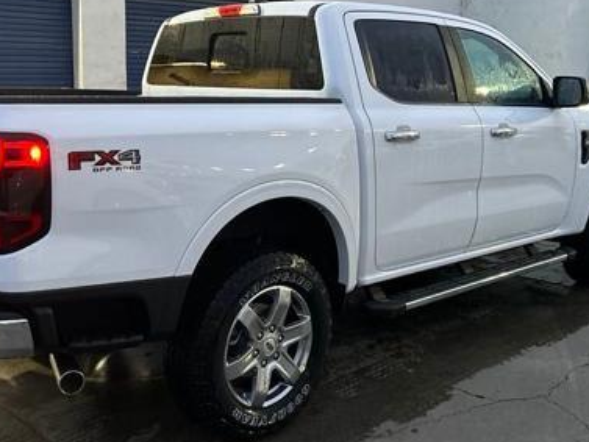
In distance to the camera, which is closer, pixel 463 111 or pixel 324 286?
pixel 324 286

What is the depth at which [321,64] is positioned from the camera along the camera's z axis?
3.92m

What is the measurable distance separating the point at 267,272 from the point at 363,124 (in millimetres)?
921

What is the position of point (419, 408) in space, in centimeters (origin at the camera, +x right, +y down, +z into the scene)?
(61, 92, 400)

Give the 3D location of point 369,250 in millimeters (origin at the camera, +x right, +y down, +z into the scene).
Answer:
(370, 145, 4004)

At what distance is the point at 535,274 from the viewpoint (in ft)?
21.7

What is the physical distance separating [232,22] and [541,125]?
81.3 inches

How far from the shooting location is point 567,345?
16.2ft

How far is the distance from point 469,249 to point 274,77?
62.0 inches

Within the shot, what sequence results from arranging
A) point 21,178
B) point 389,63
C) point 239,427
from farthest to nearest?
point 389,63 > point 239,427 > point 21,178

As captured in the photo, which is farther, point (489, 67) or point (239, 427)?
point (489, 67)

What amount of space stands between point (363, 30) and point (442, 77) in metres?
0.65

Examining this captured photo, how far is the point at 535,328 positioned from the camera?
207 inches

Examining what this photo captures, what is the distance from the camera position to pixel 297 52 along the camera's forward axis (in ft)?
13.2

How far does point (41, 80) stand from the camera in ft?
31.2

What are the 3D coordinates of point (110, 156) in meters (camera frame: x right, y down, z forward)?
(-0.66, -0.23, 2.81)

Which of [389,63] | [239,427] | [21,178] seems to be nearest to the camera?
[21,178]

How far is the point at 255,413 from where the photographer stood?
3.52 metres

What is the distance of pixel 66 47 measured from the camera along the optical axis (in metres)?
9.66

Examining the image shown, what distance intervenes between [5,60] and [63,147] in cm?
705

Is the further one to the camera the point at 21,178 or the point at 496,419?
the point at 496,419

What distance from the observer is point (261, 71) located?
4.20m

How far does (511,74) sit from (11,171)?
3363 mm
